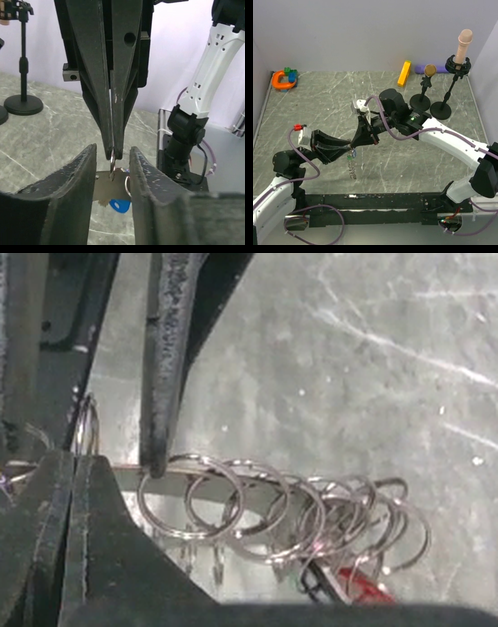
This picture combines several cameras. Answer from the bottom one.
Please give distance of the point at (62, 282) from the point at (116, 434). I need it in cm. 10.0 cm
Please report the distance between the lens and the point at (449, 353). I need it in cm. 42.3 cm
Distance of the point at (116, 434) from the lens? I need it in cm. 42.3 cm
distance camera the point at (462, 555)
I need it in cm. 39.1 cm
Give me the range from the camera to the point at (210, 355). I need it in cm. 43.3 cm
